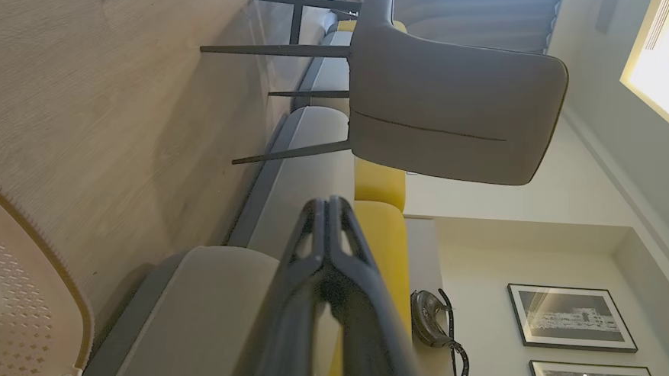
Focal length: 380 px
In this image, the depth of point x=443, y=33 is roughly 3.42 m.
Point x=665, y=138 appears at a camera distance of 2.50 m.
The vector from point x=59, y=9 to point x=538, y=213 has a length of 2.89 m.
Measured from the camera, point x=26, y=271 is 0.42 m away.
The Euclidean distance from point x=26, y=271 to point x=443, y=33 measures 3.64 m.
Along the camera's viewing axis, point x=538, y=213 is 2.69 m out.
Relative to the camera, point x=59, y=9 sits at a depth of 0.56 m.
In camera coordinates, point x=625, y=229 has a depth of 2.58 m.
